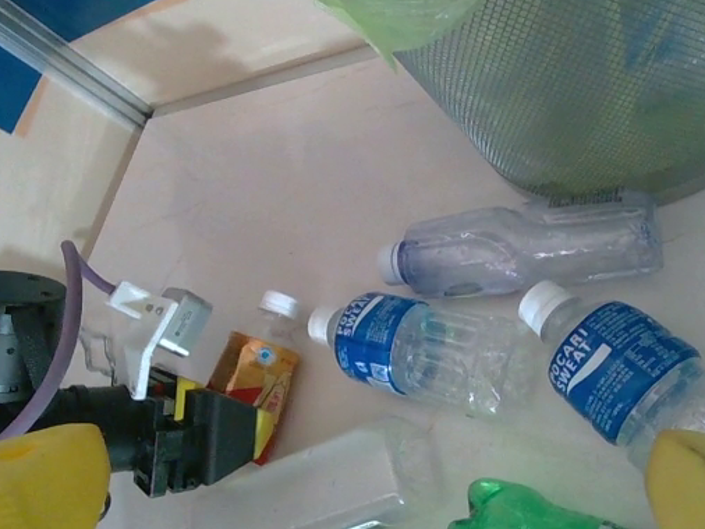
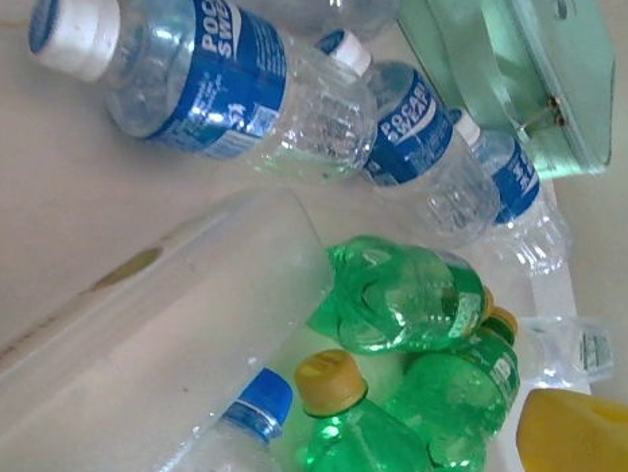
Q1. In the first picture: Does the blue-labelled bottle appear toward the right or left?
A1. Right.

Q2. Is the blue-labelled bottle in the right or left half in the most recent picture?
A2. Left.

